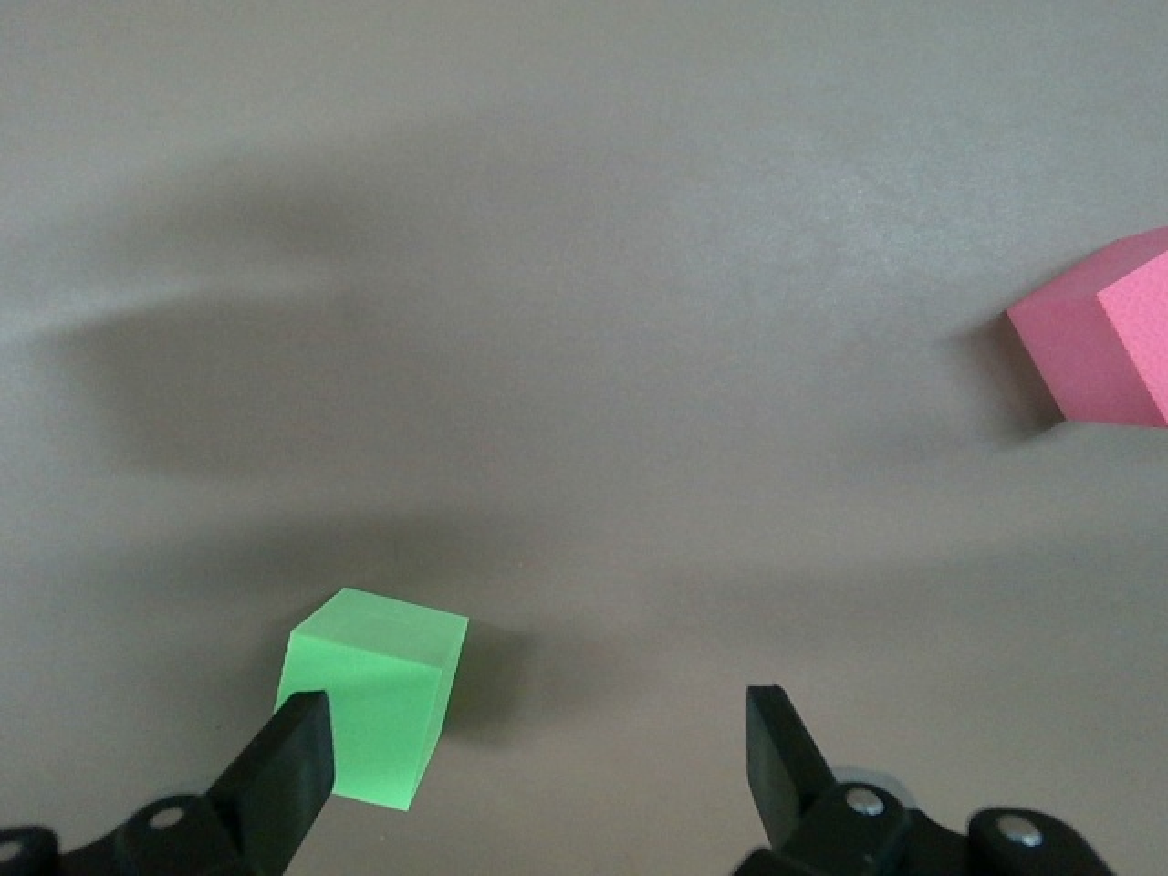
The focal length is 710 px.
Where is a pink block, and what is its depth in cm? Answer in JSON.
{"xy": [1092, 329], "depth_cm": 27.0}
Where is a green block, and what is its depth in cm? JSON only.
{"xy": [384, 656], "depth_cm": 24.4}
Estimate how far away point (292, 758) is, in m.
0.130
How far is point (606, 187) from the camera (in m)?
0.311
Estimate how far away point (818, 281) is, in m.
0.315
